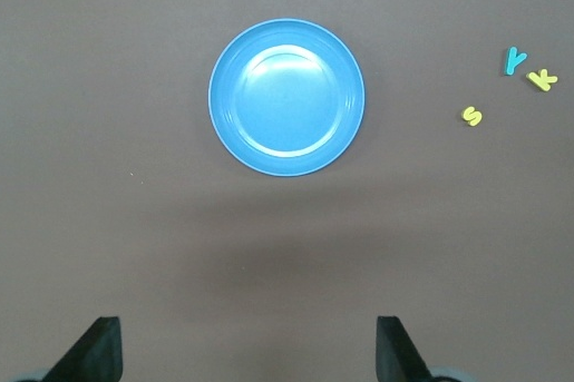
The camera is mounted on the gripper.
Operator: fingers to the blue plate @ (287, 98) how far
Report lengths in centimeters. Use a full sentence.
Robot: The Euclidean distance from the gripper fingertips to the blue plate @ (287, 98) is 43 cm.
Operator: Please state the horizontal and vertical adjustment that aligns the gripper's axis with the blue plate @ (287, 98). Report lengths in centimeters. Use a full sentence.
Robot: The sideways and vertical offset from the gripper's axis to the blue plate @ (287, 98) is 2 cm right and 11 cm up.
